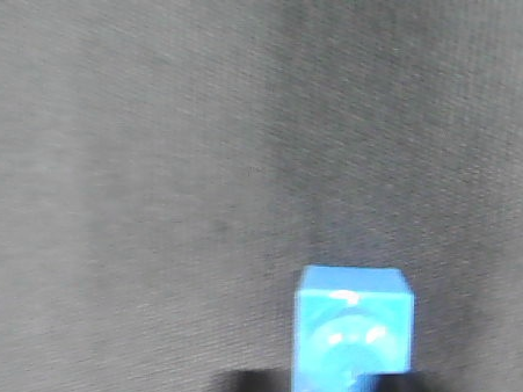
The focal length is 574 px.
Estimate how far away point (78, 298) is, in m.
0.197
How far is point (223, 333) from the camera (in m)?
0.201
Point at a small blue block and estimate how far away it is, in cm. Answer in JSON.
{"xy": [354, 330], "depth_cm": 15.6}
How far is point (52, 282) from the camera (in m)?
0.194
